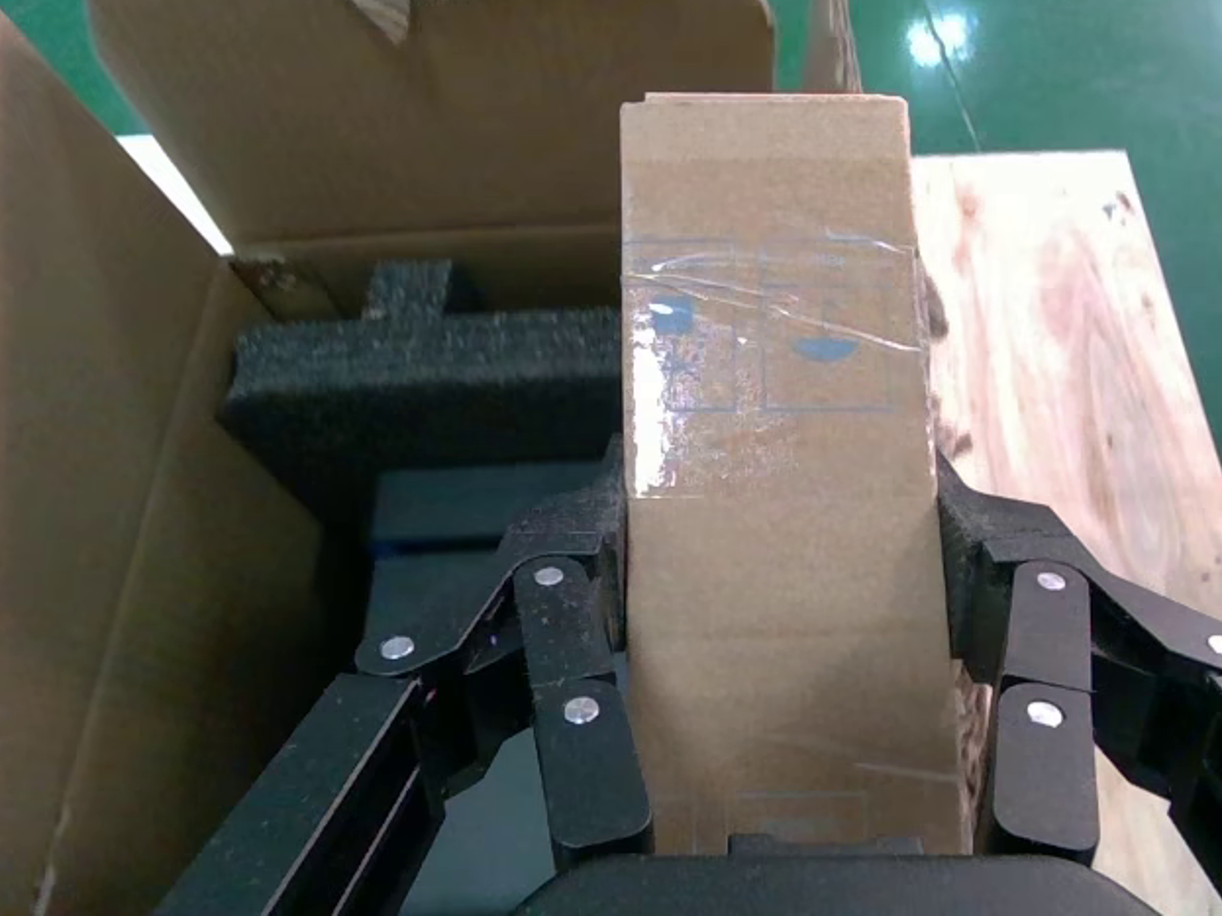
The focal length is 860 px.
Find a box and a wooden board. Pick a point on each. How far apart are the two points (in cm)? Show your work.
Box: at (791, 709), depth ≈ 13.8 cm
Wooden board: at (1075, 434), depth ≈ 104.9 cm
Gap in the image plane ≈ 42.5 cm
Depth gap = 104.9 − 13.8 = 91.1 cm
Total distance = √(gap in the image plane² + depth gap²) = √(42.5² + 91.1²) = 100.5 cm
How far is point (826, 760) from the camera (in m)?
0.137
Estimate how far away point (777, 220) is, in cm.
15.1
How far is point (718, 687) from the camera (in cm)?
13.8
